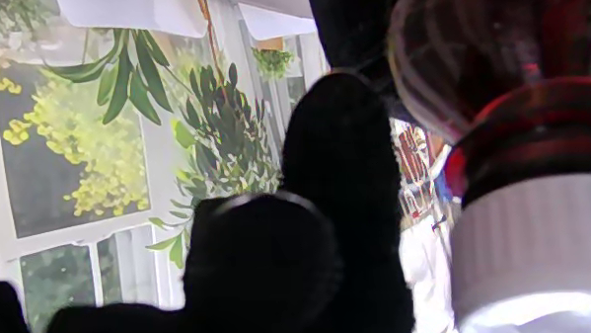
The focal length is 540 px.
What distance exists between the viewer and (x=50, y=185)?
52.2 cm

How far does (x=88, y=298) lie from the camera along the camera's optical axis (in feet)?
1.830

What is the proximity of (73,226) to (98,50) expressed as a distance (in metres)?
0.201

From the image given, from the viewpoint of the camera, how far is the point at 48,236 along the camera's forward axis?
0.516 m

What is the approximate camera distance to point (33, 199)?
1.645ft

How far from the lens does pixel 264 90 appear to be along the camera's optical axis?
100.5cm

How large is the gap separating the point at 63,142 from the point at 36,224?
0.302 feet

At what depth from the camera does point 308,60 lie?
3.972 feet

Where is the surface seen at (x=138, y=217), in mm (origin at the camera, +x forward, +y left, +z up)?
(637, 192, -62)

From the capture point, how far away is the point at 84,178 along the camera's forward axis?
1.849 feet

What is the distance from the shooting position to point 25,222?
49.2cm

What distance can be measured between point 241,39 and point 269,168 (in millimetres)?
230

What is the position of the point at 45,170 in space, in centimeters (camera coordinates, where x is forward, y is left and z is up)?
(51.8, 25.5, -0.3)

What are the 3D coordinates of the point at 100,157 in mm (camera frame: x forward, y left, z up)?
(584, 220, 11)

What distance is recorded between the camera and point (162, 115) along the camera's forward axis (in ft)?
2.281

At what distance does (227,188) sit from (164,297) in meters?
0.220
